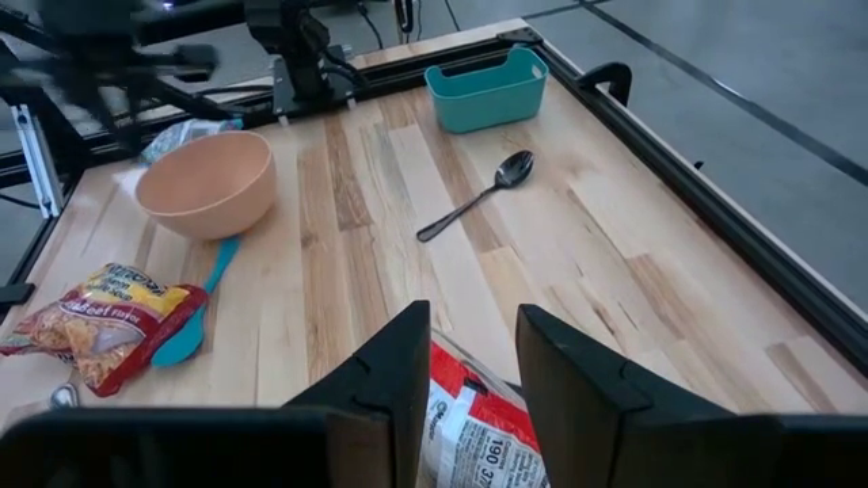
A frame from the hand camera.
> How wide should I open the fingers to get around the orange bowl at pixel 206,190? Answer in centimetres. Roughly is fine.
approximately 15 cm
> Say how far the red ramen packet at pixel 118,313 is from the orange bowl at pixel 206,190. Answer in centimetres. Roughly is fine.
approximately 20 cm
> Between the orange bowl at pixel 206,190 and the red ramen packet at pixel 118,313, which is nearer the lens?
the red ramen packet
